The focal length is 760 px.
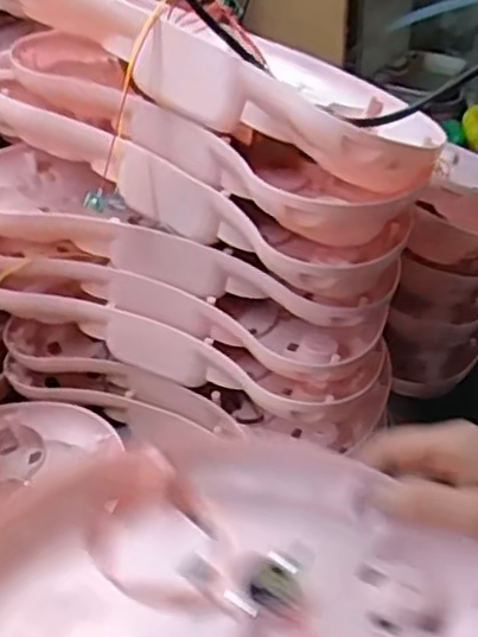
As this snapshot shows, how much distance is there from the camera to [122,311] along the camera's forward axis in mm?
602

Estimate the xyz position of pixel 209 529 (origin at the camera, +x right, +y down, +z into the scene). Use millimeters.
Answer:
(-16, 114, 402)

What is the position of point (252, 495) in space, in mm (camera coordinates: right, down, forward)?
(7, 99, 416)

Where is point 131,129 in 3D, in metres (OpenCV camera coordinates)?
(-0.077, -0.135, 0.583)

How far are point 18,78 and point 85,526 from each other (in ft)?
1.249

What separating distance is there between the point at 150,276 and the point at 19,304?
10.8cm

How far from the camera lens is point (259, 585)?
1.178 ft

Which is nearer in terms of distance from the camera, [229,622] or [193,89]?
[229,622]

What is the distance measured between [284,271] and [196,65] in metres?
0.150

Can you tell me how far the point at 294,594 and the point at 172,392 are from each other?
28.2 cm

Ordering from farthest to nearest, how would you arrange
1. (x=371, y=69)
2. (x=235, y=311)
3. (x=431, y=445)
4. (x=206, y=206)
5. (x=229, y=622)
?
(x=371, y=69)
(x=235, y=311)
(x=206, y=206)
(x=431, y=445)
(x=229, y=622)

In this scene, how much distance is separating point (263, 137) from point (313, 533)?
0.268 m

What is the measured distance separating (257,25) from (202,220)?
693 mm

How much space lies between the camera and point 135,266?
59.8 cm

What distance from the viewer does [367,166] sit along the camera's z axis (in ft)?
1.526

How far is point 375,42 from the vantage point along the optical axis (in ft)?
3.748

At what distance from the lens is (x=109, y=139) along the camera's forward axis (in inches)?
22.51

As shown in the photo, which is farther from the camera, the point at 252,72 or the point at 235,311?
the point at 235,311

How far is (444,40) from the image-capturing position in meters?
1.412

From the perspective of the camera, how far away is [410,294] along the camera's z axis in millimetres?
705

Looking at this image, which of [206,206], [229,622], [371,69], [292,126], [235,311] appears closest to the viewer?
[229,622]

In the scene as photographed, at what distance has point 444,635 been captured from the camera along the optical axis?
378 mm

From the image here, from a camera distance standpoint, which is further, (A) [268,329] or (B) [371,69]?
(B) [371,69]
